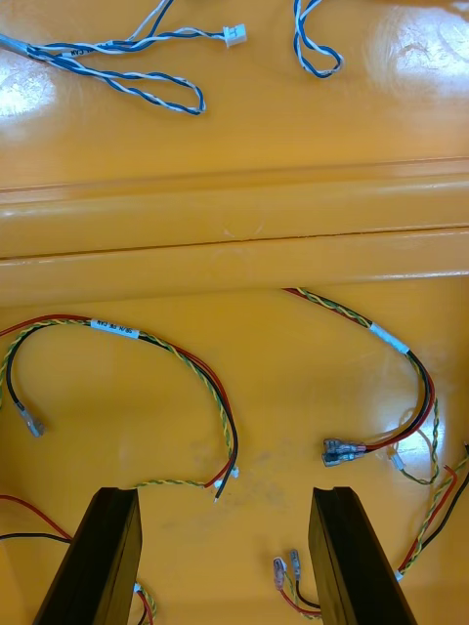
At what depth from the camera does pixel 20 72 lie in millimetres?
152

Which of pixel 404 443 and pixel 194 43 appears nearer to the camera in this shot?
pixel 194 43

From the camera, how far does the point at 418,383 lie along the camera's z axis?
0.656 ft

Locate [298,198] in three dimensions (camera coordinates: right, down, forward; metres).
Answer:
(0.020, -0.032, 0.109)

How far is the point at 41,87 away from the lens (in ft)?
0.506

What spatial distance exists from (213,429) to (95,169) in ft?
0.460

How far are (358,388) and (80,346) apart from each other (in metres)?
0.143

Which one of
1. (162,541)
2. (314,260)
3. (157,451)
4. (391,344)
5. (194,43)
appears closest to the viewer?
(314,260)

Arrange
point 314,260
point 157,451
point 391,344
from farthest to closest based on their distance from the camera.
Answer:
point 157,451
point 391,344
point 314,260

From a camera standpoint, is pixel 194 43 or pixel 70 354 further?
pixel 70 354

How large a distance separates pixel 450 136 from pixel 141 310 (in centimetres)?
15.6

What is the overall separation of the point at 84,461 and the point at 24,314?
0.290ft

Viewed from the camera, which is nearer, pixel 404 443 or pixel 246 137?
pixel 246 137

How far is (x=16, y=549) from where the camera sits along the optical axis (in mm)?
234

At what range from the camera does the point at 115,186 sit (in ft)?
0.541

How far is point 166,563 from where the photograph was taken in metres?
0.240

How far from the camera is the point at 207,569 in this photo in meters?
0.242

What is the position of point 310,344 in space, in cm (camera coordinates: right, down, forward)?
(4.2, 1.6, 19.2)

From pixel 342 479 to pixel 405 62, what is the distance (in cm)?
20.8

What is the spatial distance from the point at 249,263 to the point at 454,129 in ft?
0.390

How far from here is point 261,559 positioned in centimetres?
24.0

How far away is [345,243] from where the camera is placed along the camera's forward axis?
0.370ft

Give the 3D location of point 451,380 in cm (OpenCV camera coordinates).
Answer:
(11.8, 3.6, 20.0)
